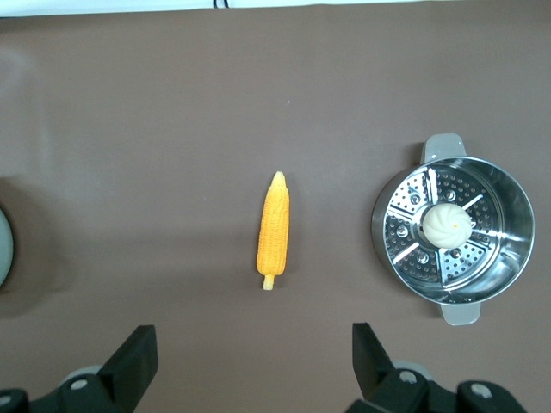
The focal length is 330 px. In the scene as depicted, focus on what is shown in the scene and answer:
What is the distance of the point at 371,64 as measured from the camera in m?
0.588

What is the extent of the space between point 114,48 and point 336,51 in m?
0.404

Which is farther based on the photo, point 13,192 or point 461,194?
point 13,192

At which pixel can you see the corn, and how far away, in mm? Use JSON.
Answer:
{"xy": [275, 234], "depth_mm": 569}

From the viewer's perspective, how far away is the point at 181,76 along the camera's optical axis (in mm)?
602

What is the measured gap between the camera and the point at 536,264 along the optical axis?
594 millimetres

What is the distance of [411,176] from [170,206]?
1.417ft

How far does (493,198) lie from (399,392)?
1.870 ft

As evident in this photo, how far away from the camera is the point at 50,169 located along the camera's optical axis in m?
0.620

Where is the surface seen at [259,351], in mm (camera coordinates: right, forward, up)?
(-34, 620, -268)

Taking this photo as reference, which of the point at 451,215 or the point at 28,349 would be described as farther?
the point at 28,349

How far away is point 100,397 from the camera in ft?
0.313

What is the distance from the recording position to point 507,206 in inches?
21.35

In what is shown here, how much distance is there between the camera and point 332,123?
596 mm

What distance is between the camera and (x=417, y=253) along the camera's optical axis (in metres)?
0.588

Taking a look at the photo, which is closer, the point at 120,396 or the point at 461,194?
the point at 120,396

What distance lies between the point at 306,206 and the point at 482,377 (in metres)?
0.452

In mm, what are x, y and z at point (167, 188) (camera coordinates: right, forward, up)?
(-203, 613, 37)
